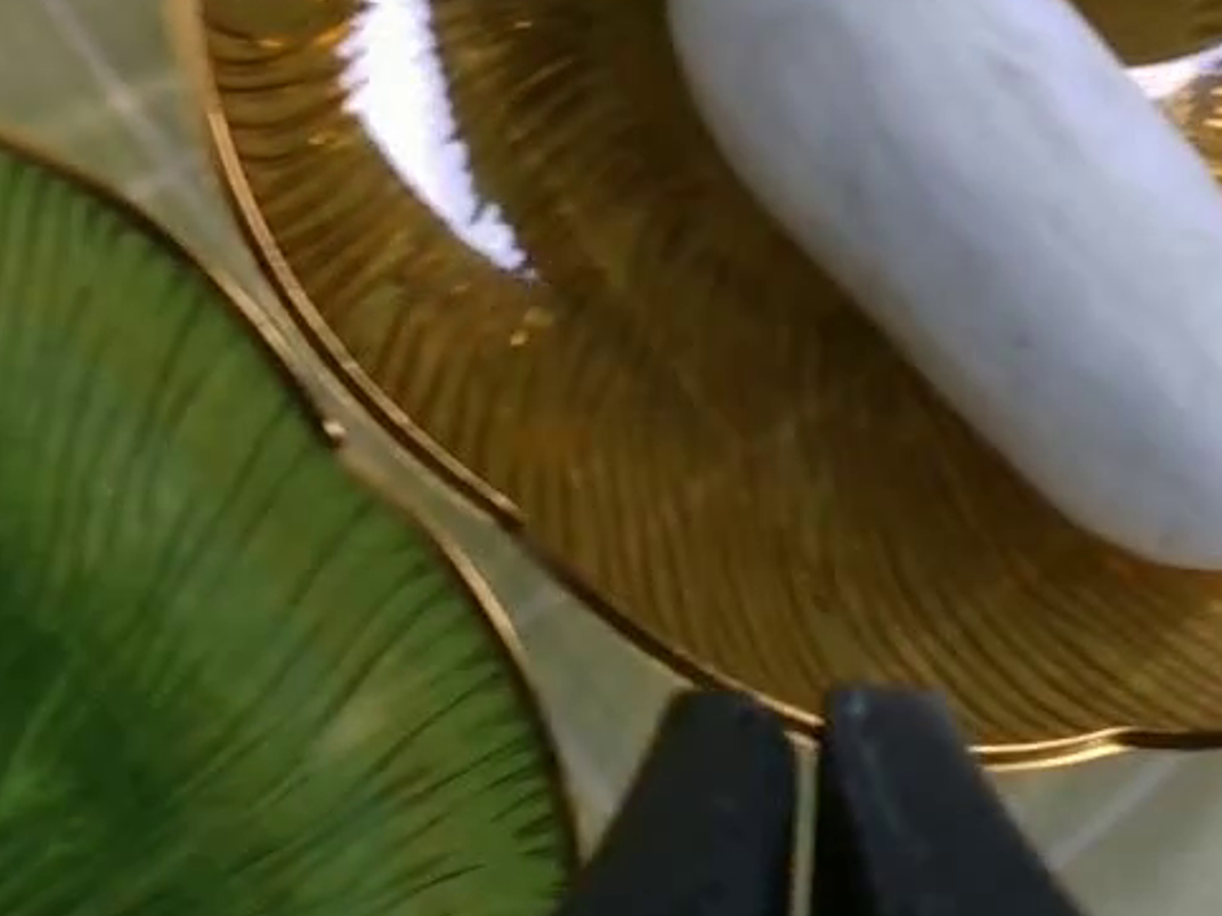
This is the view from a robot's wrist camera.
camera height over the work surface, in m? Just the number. 0.319
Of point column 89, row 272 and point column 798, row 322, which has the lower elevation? point column 798, row 322
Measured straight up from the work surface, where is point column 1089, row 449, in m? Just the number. 0.036
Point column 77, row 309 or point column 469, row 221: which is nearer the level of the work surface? point column 469, row 221
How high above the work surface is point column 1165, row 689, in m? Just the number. 0.024
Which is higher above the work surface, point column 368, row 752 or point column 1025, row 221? point column 1025, row 221
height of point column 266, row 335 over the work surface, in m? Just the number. 0.036
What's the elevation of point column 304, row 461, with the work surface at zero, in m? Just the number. 0.031
